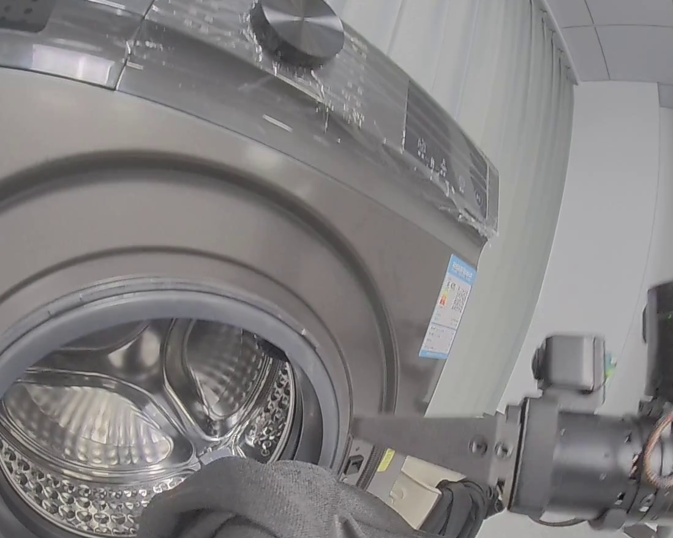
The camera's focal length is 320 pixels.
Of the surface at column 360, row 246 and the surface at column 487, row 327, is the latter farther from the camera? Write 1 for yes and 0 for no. 1
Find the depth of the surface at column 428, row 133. 27.6 centimeters
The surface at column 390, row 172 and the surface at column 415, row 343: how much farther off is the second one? 6.6 centimeters
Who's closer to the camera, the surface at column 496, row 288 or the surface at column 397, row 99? the surface at column 397, row 99
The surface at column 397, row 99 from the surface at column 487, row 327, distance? 172.0 centimeters
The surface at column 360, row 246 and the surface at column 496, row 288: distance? 166.4 centimeters
